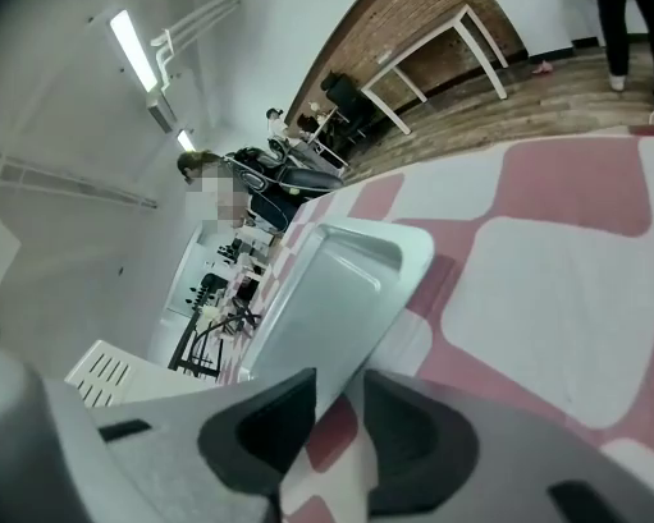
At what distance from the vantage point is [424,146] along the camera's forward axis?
156.8cm

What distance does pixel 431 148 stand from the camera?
1.46 metres

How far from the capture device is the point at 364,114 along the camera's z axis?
245.9cm

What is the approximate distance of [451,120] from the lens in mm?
1380

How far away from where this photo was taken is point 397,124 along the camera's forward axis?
73.83 inches

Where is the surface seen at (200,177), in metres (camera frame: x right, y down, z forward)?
(-0.923, -0.629, 1.248)

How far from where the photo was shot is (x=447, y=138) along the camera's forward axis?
1.33 m

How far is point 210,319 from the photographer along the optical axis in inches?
72.22

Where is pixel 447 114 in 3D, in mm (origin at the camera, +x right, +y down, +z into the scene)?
(1129, -1467, 1462)

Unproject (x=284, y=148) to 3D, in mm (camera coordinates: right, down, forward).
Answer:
(-623, -1643, 2634)

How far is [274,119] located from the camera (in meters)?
2.71

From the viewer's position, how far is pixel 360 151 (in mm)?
2993
